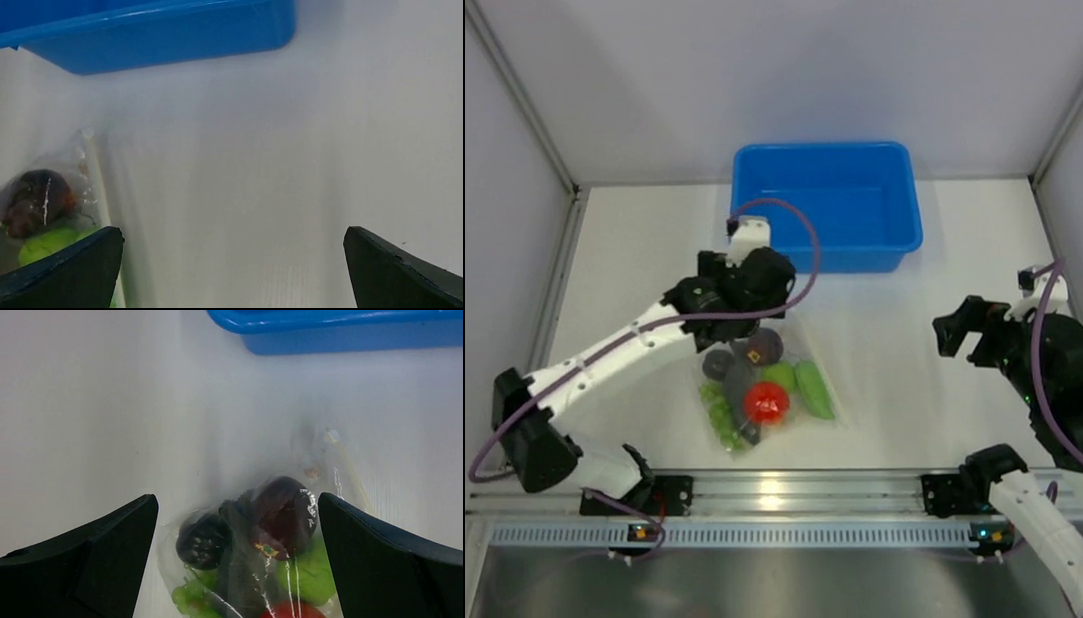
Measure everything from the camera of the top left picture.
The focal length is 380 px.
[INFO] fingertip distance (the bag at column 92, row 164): 0.395 meters
